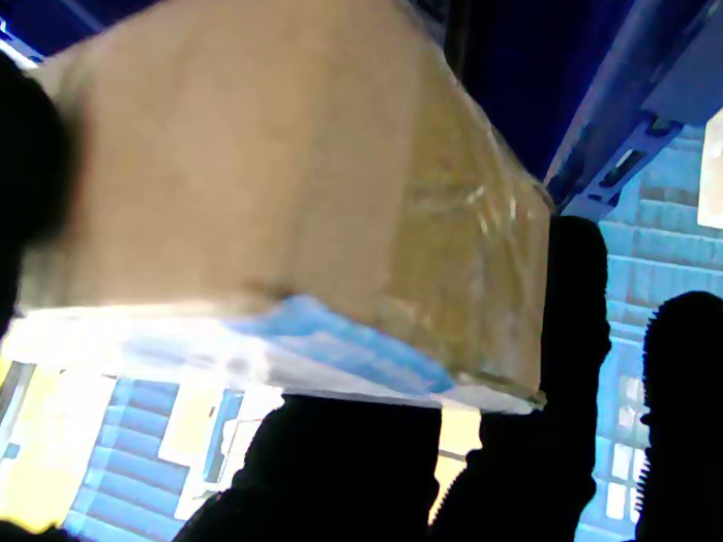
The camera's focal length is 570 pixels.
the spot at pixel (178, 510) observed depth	32.6 centimetres
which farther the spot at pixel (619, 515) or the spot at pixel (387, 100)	the spot at pixel (619, 515)
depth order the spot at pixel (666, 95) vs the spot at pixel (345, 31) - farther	the spot at pixel (666, 95)
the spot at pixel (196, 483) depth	32.8 centimetres
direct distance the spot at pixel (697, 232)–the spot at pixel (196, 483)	30.6 centimetres
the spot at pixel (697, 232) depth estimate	28.8 centimetres
